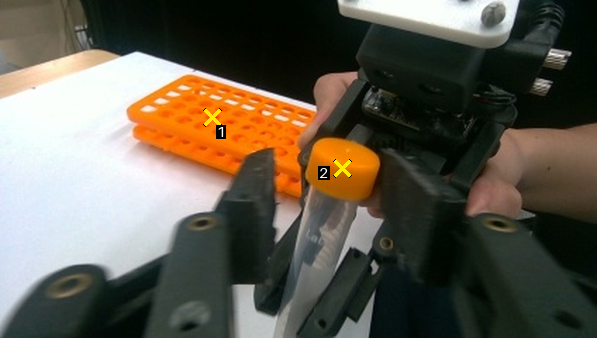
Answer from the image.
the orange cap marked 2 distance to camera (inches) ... 3.5
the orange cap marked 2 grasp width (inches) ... 0.8
